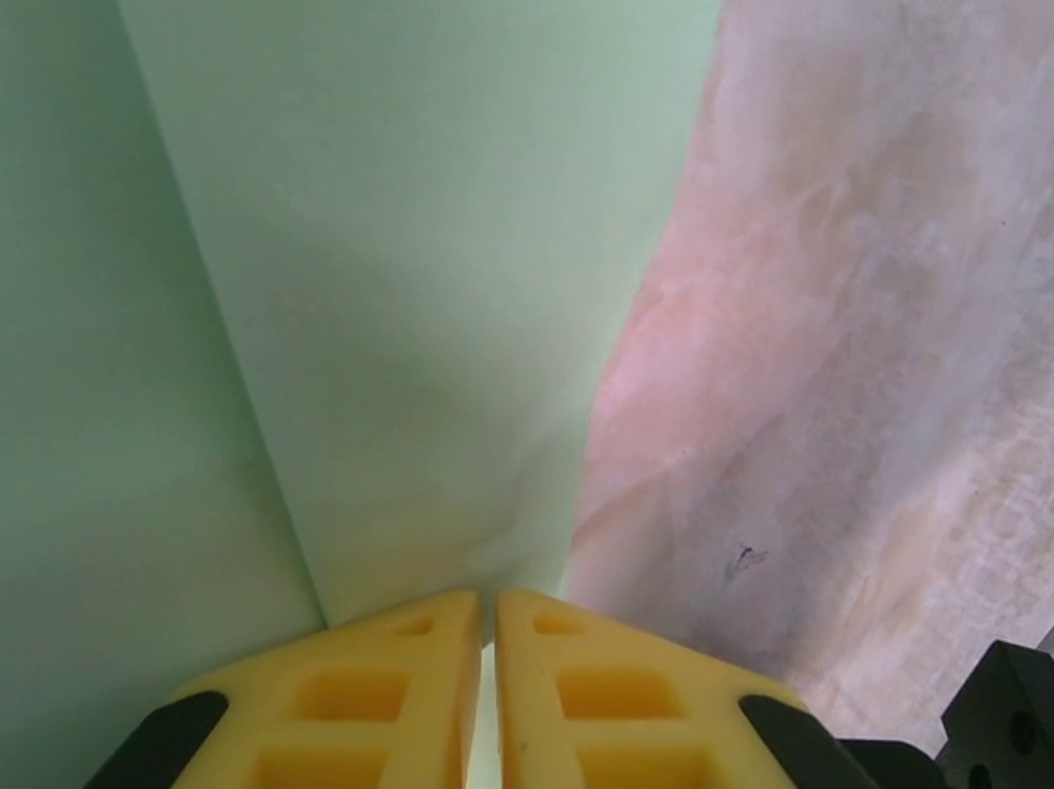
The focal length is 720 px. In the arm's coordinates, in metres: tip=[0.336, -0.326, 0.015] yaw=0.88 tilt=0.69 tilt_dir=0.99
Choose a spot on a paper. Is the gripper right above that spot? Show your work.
Paper: at (417, 192)
Going straight down, the gripper lands at: (479, 619)
Error right in the picture ≈ -0.008 m
Error up in the picture ≈ 0.057 m
Picture right, in the arm's axes = (cos(yaw), sin(yaw)) = (cos(0.88), sin(0.88)) = (0.637, 0.771)
Picture up, in the arm's axes = (-sin(yaw), cos(yaw)) = (-0.771, 0.637)
Move = error right * picture right + error up * picture up = -0.008 * (0.637, 0.771) + 0.057 * (-0.771, 0.637) = (-0.049, 0.030) m
Goal = tip + move = (0.336, -0.326) + (-0.049, 0.030) = (0.287, -0.296) m
Distance to move = sqrt((-0.049)^2 + 0.030^2) = 0.057 m
Lined up (within 0.02 m)? 0.057 >= 0.02, so no
